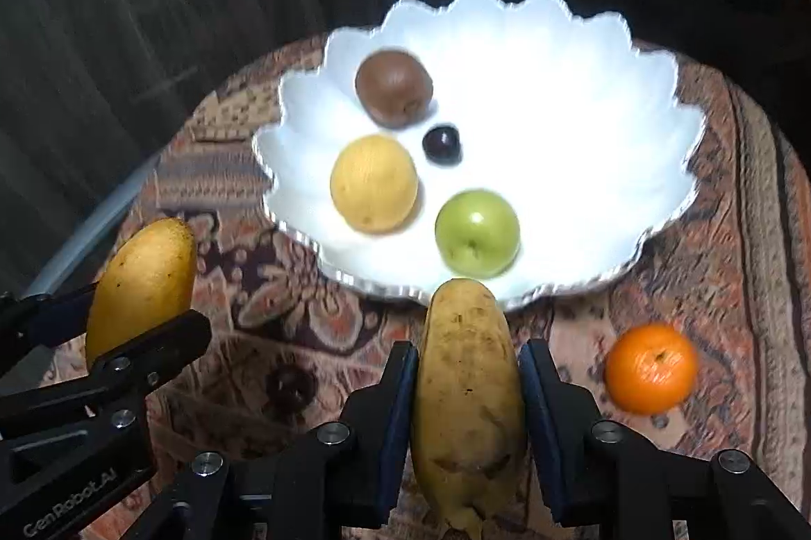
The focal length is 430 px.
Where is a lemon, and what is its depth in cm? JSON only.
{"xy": [375, 185], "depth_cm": 23.8}
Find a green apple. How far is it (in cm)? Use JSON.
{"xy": [475, 226], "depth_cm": 22.3}
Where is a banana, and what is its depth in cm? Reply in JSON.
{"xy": [467, 417], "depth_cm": 9.3}
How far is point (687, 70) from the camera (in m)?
0.355
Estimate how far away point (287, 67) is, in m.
0.406
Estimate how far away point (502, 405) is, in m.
0.097
